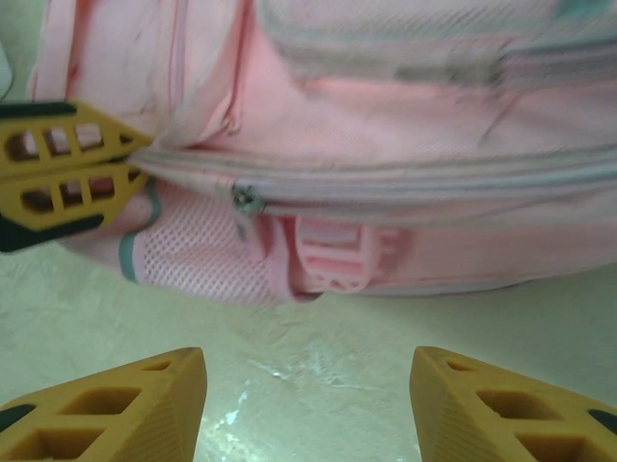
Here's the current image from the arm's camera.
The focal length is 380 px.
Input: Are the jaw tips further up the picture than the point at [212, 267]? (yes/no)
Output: no
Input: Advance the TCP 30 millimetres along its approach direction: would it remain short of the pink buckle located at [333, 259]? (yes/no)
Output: yes
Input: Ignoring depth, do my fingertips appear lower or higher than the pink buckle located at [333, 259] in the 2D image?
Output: lower
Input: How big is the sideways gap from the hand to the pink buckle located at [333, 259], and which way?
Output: right by 9 millimetres
